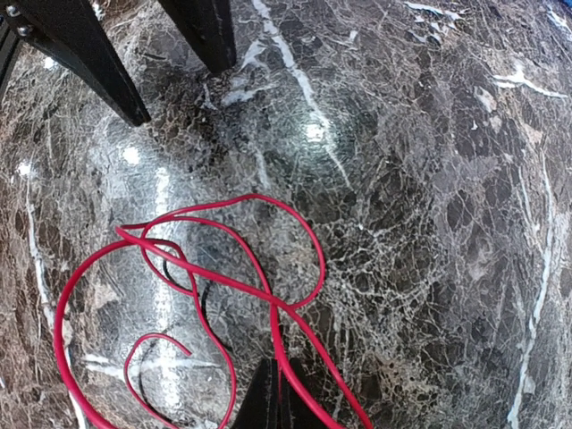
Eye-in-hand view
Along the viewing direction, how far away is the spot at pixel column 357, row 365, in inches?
approximately 4.5 in
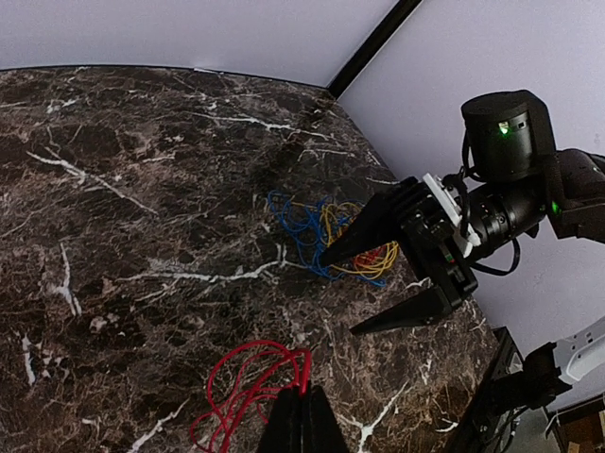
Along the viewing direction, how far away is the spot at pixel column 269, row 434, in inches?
approximately 2.6 in
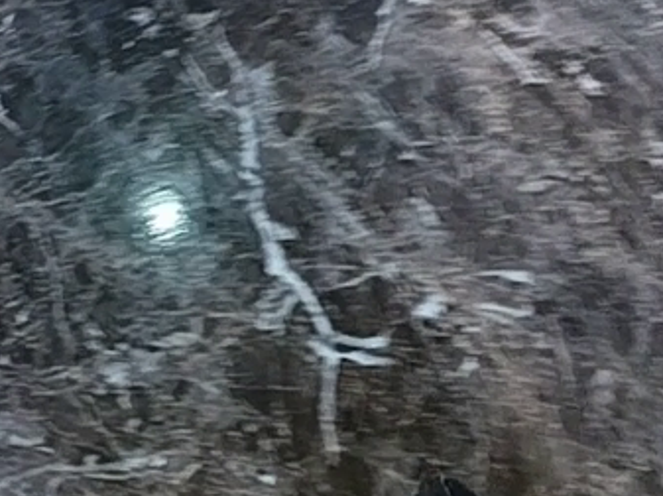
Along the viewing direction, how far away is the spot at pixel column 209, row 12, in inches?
approximately 14.0 in
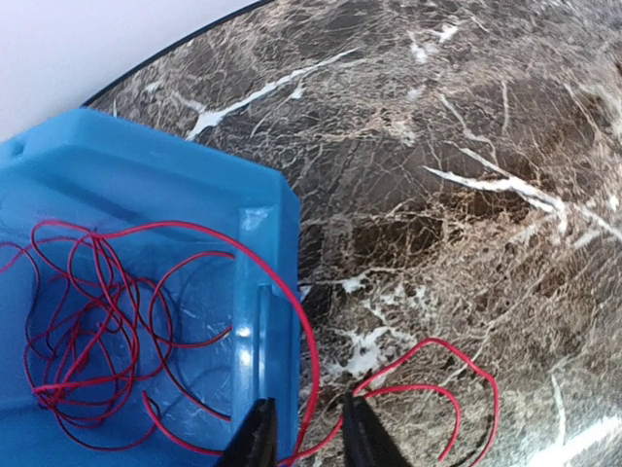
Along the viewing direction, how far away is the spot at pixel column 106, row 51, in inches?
approximately 8.8 in
